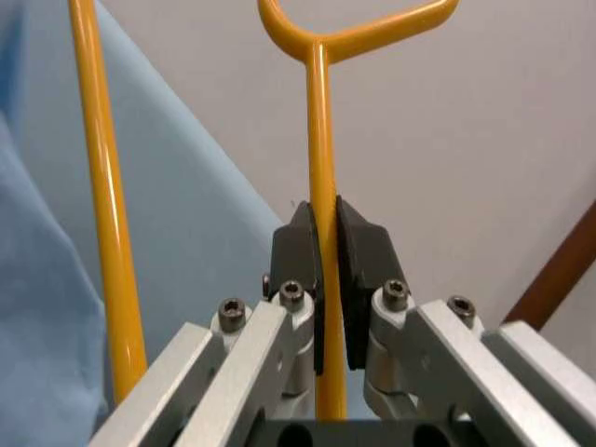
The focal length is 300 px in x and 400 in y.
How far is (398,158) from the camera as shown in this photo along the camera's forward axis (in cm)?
71.0

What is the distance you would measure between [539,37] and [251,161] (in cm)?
70.3

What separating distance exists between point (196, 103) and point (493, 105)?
27.82 inches

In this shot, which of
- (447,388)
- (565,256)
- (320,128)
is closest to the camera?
(447,388)

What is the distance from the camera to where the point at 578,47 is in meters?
0.689

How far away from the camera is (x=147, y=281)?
2.115ft

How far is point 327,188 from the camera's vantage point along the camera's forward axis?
0.132m

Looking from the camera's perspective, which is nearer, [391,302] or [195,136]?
[391,302]

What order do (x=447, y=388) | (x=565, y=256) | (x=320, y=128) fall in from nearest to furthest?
(x=447, y=388)
(x=320, y=128)
(x=565, y=256)

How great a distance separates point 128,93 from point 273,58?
0.336 m

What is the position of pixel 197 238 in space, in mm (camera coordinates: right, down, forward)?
(-208, 22, 638)

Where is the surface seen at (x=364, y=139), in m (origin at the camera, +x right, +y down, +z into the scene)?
(0.163, -0.153, 0.717)

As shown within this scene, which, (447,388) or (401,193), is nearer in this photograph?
(447,388)

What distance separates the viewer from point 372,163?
71.5 cm

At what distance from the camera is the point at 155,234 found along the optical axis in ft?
2.119

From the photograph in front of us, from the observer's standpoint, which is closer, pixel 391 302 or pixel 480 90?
pixel 391 302

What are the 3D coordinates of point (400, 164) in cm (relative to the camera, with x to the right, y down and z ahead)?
(24.7, -10.7, 71.0)

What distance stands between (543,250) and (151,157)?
0.892 metres

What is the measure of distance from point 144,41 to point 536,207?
0.992m

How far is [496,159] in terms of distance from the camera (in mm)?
691

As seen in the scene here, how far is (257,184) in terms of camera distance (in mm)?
741

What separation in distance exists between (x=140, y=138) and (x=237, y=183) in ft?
0.737

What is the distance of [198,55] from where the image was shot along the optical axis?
0.751 metres
